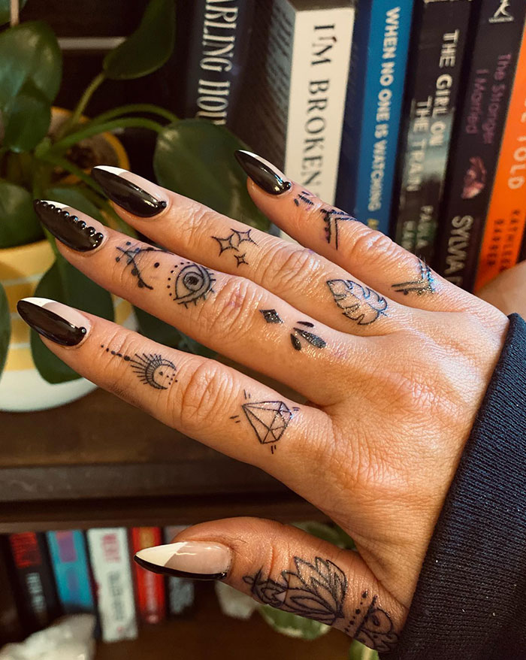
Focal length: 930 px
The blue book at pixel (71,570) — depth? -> 114.9 cm
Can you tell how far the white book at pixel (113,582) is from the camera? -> 117.2 cm
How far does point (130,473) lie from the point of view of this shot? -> 88.8 cm
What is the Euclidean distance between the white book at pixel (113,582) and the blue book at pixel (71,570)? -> 5.8 cm
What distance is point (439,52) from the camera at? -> 90.4 cm
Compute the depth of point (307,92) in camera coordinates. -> 92.3 cm
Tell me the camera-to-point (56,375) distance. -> 85.4 cm
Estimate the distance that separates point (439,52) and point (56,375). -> 47.8 cm
